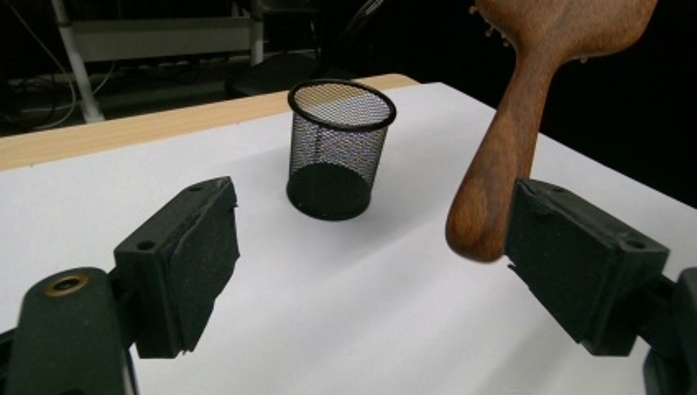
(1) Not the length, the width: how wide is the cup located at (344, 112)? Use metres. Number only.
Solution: 0.076
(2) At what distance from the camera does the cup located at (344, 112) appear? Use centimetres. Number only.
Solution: 34.1
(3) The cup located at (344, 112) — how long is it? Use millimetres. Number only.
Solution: 127
